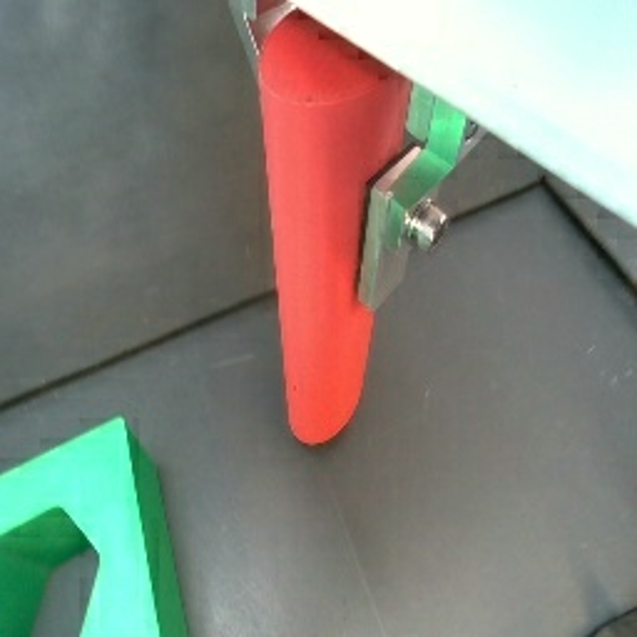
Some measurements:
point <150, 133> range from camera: 23.1 cm
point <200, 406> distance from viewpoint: 23.9 cm
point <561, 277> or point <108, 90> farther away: Point <561, 277>
